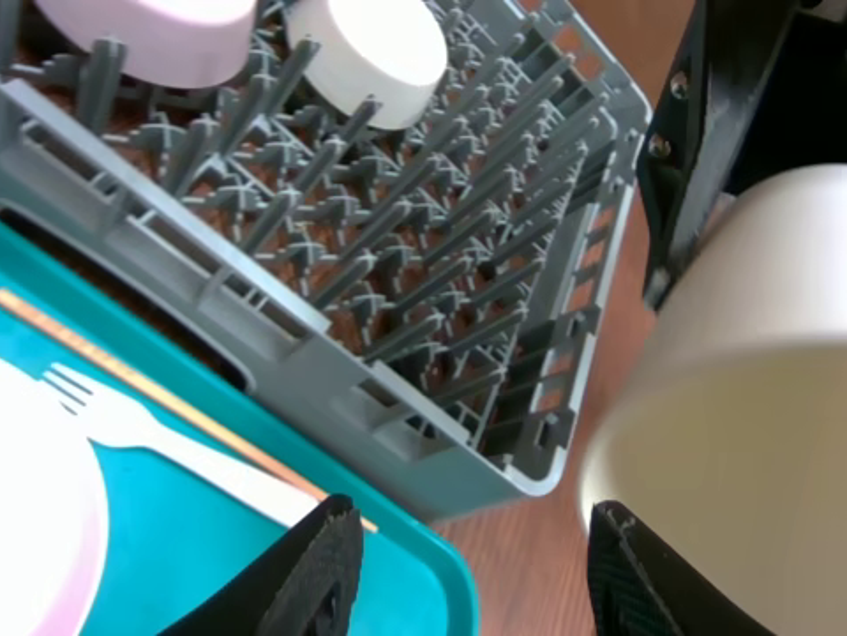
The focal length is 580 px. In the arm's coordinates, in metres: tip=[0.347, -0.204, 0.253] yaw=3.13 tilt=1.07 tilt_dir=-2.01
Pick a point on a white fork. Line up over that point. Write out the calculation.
White fork: at (119, 423)
Spot straight below the gripper: (145, 573)
Gap right in the picture ≈ -0.031 m
Gap up in the picture ≈ 0.069 m
Picture right, in the arm's axes = (cos(yaw), sin(yaw)) = (cos(3.13), sin(3.13)) = (-1.000, 0.012)
Picture up, in the arm's axes = (-sin(yaw), cos(yaw)) = (-0.012, -1.000)
Move = gap right × picture right + gap up × picture up = -0.031 × (-1.000, 0.012) + 0.069 × (-0.012, -1.000) = (0.030, -0.069) m
New position = tip + move = (0.347, -0.204) + (0.030, -0.069) = (0.377, -0.273) m
Distance to move = √(0.030² + (-0.069)²) = 0.075 m
Already lined up (within 0.02 m)? 0.075 ≥ 0.02, so no
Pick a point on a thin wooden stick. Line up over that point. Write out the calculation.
Thin wooden stick: at (6, 299)
Spot straight below the gripper: (145, 573)
Gap right in the picture ≈ -0.092 m
Gap up in the picture ≈ 0.118 m
Picture right, in the arm's axes = (cos(yaw), sin(yaw)) = (cos(3.13), sin(3.13)) = (-1.000, 0.012)
Picture up, in the arm's axes = (-sin(yaw), cos(yaw)) = (-0.012, -1.000)
Move = gap right × picture right + gap up × picture up = -0.092 × (-1.000, 0.012) + 0.118 × (-0.012, -1.000) = (0.091, -0.119) m
New position = tip + move = (0.347, -0.204) + (0.091, -0.119) = (0.438, -0.323) m
Distance to move = √(0.091² + (-0.119)²) = 0.150 m
Already lined up (within 0.02 m)? 0.150 ≥ 0.02, so no
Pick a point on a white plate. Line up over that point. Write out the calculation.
White plate: at (9, 530)
Spot straight below the gripper: (145, 573)
Gap right in the picture ≈ -0.059 m
Gap up in the picture ≈ 0.014 m
Picture right, in the arm's axes = (cos(yaw), sin(yaw)) = (cos(3.13), sin(3.13)) = (-1.000, 0.012)
Picture up, in the arm's axes = (-sin(yaw), cos(yaw)) = (-0.012, -1.000)
Move = gap right × picture right + gap up × picture up = -0.059 × (-1.000, 0.012) + 0.014 × (-0.012, -1.000) = (0.059, -0.015) m
New position = tip + move = (0.347, -0.204) + (0.059, -0.015) = (0.406, -0.219) m
Distance to move = √(0.059² + (-0.015)²) = 0.061 m
Already lined up (within 0.02 m)? 0.061 ≥ 0.02, so no
